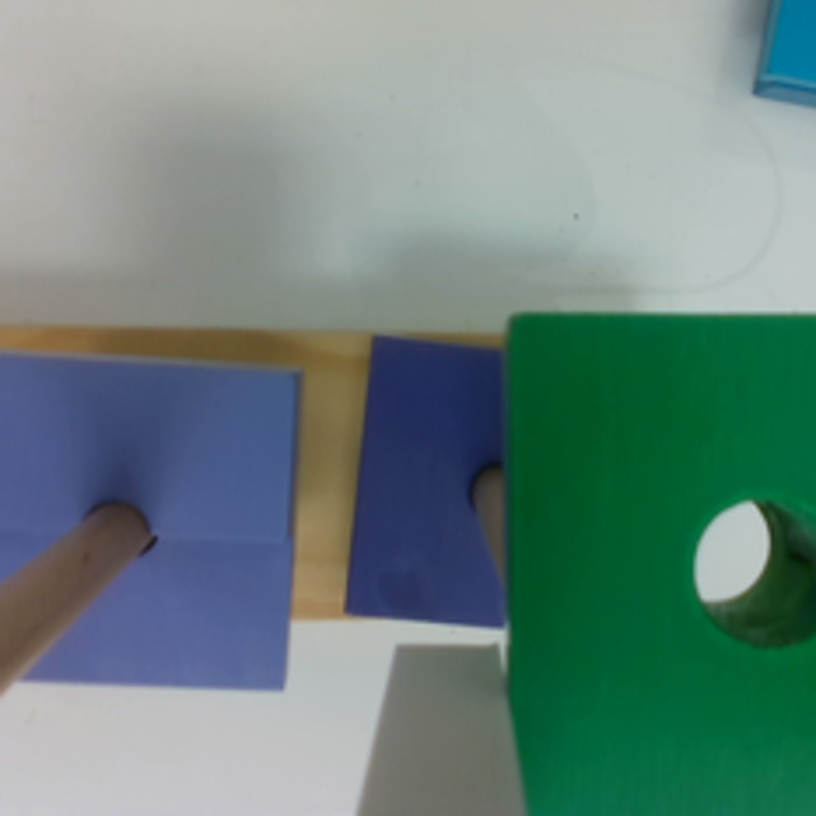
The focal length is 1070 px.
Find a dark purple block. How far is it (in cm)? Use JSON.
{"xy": [422, 565], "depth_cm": 30.1}
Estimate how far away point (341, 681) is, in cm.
33.7
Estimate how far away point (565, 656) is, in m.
0.104
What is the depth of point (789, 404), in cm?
10.4
